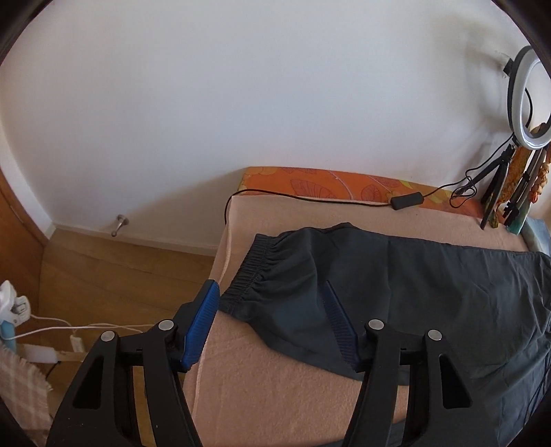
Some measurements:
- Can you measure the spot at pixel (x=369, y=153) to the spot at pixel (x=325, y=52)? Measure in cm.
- 20.4 cm
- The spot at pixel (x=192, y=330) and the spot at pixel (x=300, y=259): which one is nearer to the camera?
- the spot at pixel (x=192, y=330)
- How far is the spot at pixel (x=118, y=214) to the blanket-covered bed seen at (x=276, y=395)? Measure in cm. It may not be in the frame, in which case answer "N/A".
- 71.0 cm
